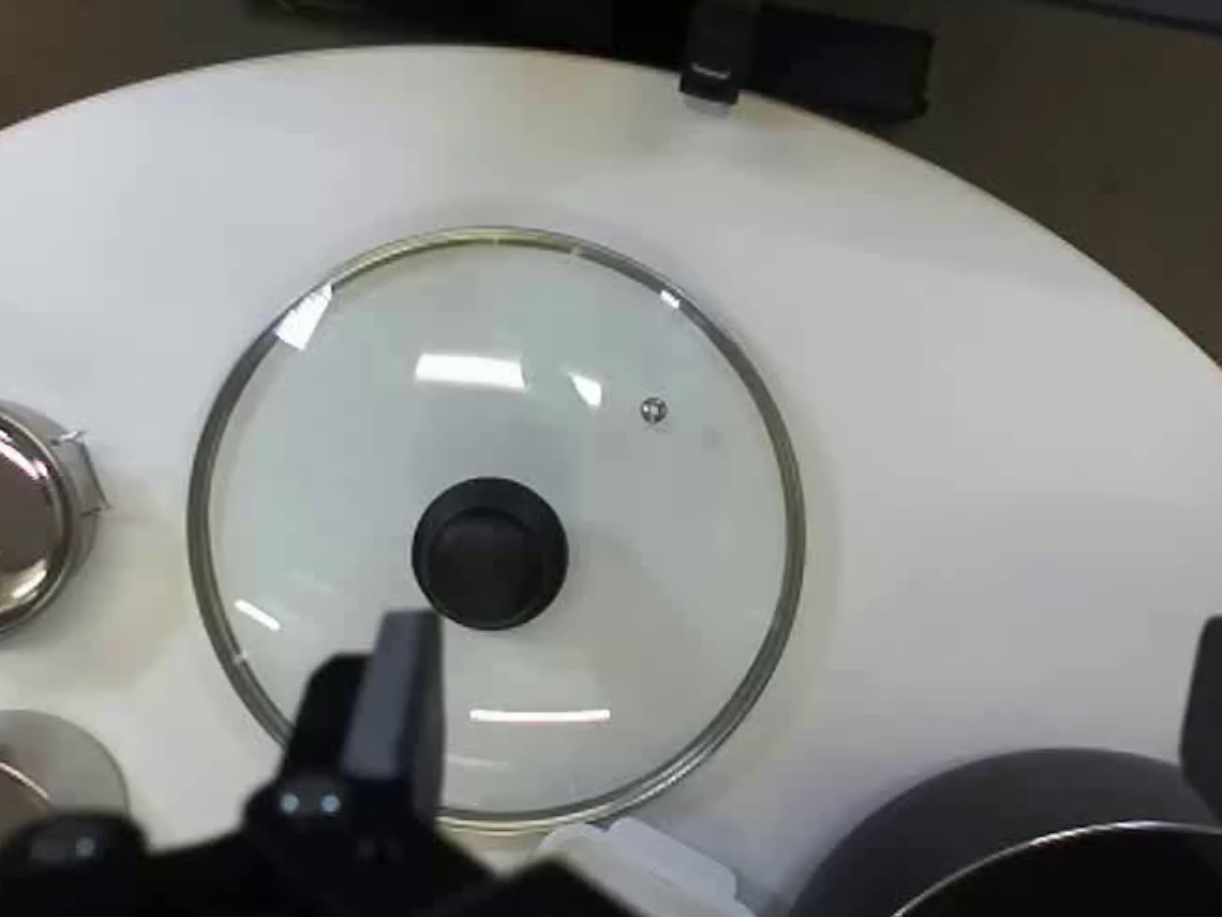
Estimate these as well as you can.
In reality, the black knob near <490, 540> is six centimetres wide.
The scene depth at the black knob near <490, 540> is fifty centimetres.
